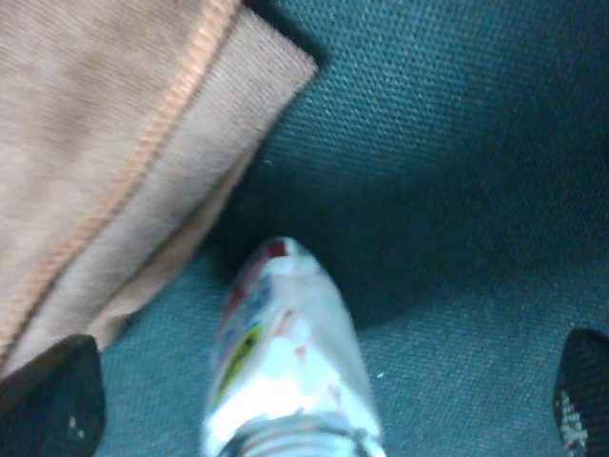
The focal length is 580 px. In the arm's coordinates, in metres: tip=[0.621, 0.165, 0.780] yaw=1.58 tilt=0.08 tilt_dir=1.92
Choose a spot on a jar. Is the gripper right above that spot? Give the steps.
Jar: pixel (286, 362)
Going straight down, the gripper lands at: (325, 372)
Offset right in the picture ≈ -0.008 m
Offset up in the picture ≈ 0.007 m
Picture right, in the arm's axes = (cos(yaw), sin(yaw)) = (cos(1.58), sin(1.58)) = (-0.009, 1.000)
Picture up, in the arm's axes = (-sin(yaw), cos(yaw)) = (-1.000, -0.009)
Move = offset right * picture right + offset up * picture up = -0.008 * (-0.009, 1.000) + 0.007 * (-1.000, -0.009) = (-0.007, -0.008) m
New position = tip + move = (0.621, 0.165) + (-0.007, -0.008) = (0.614, 0.157) m
Distance to move = sqrt((-0.007)^2 + (-0.008)^2) = 0.011 m
Lined up (within 0.02 m)? 0.011 < 0.02, so yes
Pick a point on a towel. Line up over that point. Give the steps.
Towel: pixel (96, 143)
Going straight down, the gripper lands at: (325, 372)
Offset right in the picture ≈ -0.048 m
Offset up in the picture ≈ 0.044 m
Picture right, in the arm's axes = (cos(yaw), sin(yaw)) = (cos(1.58), sin(1.58)) = (-0.009, 1.000)
Picture up, in the arm's axes = (-sin(yaw), cos(yaw)) = (-1.000, -0.009)
Move = offset right * picture right + offset up * picture up = -0.048 * (-0.009, 1.000) + 0.044 * (-1.000, -0.009) = (-0.044, -0.048) m
New position = tip + move = (0.621, 0.165) + (-0.044, -0.048) = (0.577, 0.117) m
Distance to move = sqrt((-0.044)^2 + (-0.048)^2) = 0.065 m
Lined up to begin with (within 0.02 m)? 0.065 >= 0.02, so no
